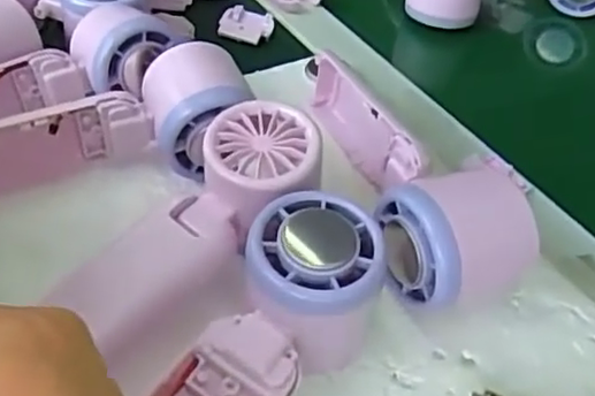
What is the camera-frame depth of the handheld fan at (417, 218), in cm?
36.3
